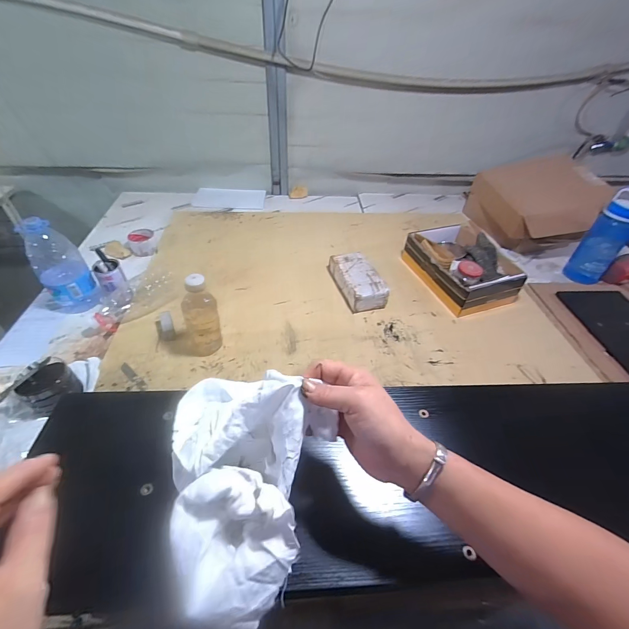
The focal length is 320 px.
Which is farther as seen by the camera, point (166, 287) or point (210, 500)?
point (166, 287)

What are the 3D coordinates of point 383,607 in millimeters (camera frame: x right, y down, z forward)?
(270, 1153, 1276)

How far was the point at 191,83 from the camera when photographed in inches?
49.20

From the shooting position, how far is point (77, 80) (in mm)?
1184

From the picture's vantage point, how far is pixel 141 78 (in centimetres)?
121.9

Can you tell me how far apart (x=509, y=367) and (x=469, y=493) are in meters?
0.69

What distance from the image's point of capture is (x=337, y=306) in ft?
3.09

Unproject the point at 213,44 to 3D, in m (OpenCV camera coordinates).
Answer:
(-0.350, -0.934, 1.121)

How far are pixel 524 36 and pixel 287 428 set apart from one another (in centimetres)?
173.3

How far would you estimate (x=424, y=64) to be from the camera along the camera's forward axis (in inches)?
49.31

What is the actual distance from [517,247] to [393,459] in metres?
1.33

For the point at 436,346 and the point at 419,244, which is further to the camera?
the point at 419,244

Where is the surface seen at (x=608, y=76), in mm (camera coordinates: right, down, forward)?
(1321, -1070, 1457)

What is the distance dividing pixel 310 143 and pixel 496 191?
0.79 m

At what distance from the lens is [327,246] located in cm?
118.2

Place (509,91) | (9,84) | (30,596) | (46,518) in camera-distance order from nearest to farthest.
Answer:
(30,596) → (46,518) → (9,84) → (509,91)

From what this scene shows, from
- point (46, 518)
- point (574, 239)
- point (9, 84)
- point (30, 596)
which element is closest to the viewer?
point (30, 596)

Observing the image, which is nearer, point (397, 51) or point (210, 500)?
point (210, 500)

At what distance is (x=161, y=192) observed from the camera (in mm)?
1495

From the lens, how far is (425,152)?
157.4 centimetres

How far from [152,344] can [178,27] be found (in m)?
1.09

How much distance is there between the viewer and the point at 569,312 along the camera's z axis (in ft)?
3.40

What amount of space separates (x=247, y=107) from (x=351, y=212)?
23.06 inches
